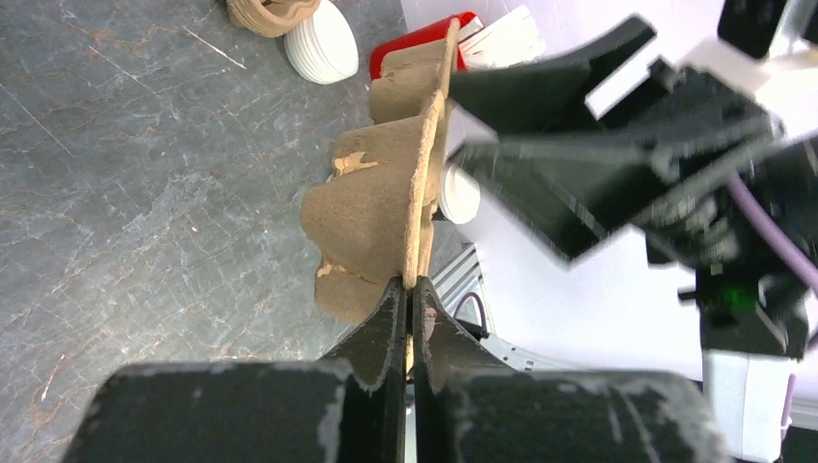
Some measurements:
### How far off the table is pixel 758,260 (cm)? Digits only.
43

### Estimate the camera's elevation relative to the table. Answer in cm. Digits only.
41

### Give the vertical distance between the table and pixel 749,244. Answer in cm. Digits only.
43

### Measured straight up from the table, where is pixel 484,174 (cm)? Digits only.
33

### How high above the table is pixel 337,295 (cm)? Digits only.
28

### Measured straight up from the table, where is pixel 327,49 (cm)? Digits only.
5

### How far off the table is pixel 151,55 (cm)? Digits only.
0

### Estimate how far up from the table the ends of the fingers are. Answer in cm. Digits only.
32

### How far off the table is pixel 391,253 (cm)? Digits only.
32

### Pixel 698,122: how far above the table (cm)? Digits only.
41

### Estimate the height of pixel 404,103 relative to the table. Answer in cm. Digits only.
29

